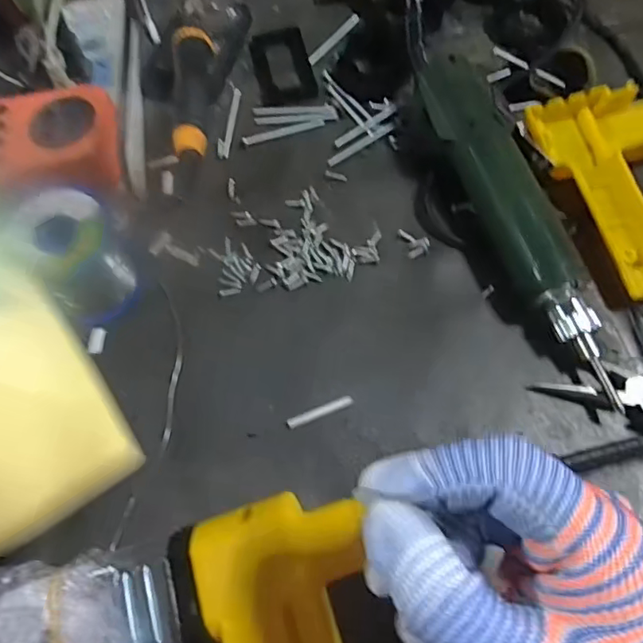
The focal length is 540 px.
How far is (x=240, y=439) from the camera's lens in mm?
318

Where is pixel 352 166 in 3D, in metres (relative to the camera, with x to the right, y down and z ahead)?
(0.023, -0.113, 0.395)

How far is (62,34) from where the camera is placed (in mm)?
378

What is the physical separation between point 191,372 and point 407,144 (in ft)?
0.73

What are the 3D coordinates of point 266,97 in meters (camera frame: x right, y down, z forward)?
(-0.044, -0.177, 0.426)

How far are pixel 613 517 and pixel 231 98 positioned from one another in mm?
391

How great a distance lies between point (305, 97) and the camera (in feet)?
1.39

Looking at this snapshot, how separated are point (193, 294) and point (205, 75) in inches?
7.61

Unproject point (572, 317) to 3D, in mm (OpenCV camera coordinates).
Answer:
(145, -3, 311)

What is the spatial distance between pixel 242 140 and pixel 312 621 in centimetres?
32.3

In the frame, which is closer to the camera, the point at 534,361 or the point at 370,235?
the point at 534,361

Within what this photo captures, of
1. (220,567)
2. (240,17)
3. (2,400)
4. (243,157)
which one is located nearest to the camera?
(2,400)

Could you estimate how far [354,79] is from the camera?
421 mm

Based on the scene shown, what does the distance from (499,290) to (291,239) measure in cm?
14.1

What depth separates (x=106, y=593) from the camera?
0.874ft

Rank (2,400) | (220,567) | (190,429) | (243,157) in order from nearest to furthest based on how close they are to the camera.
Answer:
(2,400) < (220,567) < (190,429) < (243,157)

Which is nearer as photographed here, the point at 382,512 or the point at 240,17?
the point at 382,512

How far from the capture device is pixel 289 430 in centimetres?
31.8

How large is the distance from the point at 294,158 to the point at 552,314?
21.2 cm

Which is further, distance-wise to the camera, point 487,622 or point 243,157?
point 243,157

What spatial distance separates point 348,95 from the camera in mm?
417

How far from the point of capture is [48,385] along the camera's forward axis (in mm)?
217

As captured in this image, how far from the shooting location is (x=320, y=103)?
0.42 meters
